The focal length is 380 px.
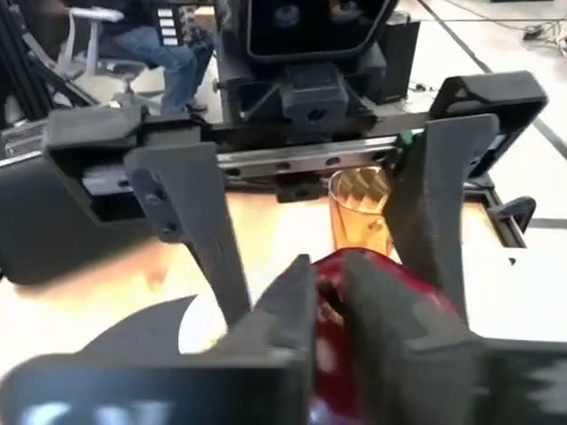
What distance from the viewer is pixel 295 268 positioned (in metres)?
0.094

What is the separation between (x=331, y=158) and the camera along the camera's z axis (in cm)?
15.8

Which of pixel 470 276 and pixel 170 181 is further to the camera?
pixel 470 276

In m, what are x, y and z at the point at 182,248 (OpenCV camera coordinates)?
(-0.151, 0.054, 0.573)

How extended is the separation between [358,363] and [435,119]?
0.311 ft

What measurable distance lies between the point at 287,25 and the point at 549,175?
2406 mm

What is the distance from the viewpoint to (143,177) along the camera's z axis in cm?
12.9

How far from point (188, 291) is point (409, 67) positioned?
2.889 m

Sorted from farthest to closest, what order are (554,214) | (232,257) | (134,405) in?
(554,214) → (232,257) → (134,405)

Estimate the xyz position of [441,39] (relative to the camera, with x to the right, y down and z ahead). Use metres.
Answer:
(1.653, -1.814, 4.008)

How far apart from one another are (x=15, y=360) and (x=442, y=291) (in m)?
0.502

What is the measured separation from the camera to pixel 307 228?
1.977ft

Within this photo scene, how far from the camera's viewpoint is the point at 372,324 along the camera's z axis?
76 millimetres

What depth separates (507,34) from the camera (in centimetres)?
407.2

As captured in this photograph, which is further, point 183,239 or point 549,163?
point 549,163

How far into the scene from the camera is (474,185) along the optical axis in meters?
0.643

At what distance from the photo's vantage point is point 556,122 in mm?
2542

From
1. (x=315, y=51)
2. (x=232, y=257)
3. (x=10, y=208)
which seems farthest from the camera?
(x=10, y=208)

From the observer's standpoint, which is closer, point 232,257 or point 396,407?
point 396,407

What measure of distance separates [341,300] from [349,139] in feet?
0.270

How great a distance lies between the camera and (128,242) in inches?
22.13

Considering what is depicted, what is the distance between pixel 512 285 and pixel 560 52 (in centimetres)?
427.8

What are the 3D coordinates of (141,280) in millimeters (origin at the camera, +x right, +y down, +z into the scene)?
(-197, 94, 527)
